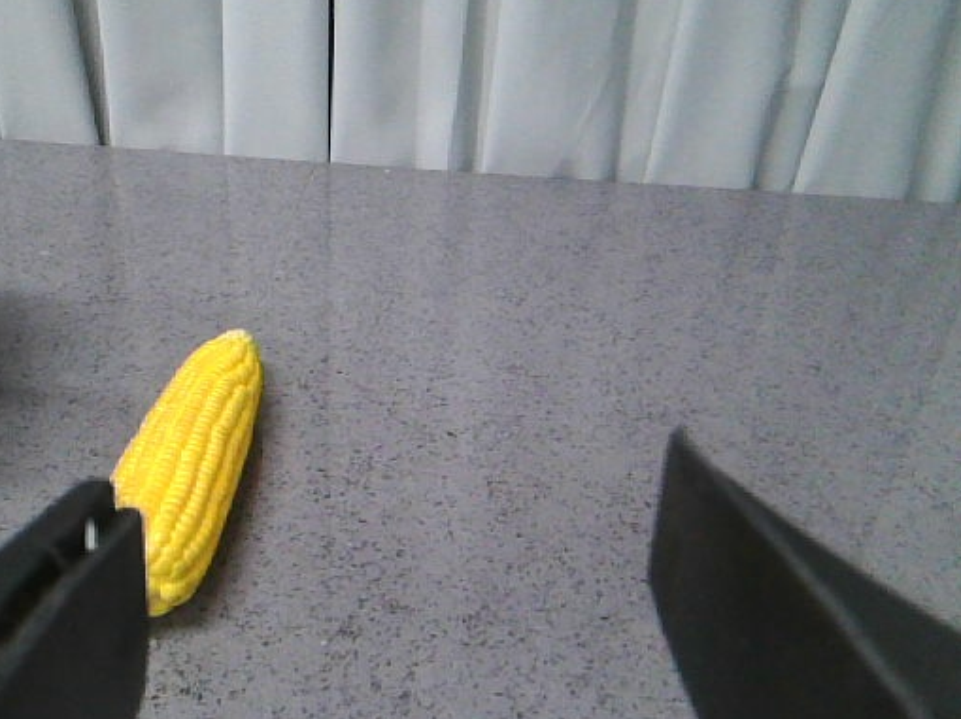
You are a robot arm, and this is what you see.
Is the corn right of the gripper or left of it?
Hmm, left.
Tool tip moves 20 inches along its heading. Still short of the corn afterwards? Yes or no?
No
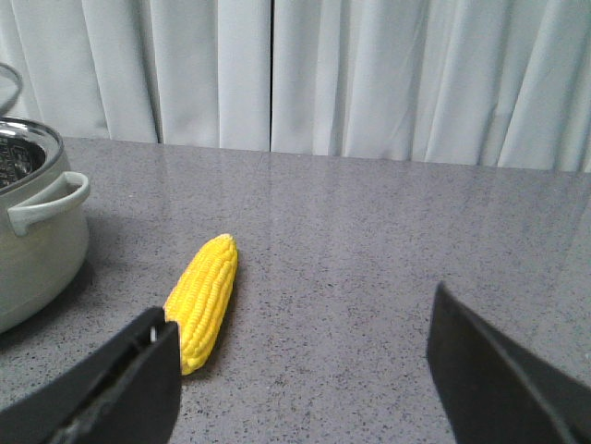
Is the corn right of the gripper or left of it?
Hmm, left.
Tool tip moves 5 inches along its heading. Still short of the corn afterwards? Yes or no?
Yes
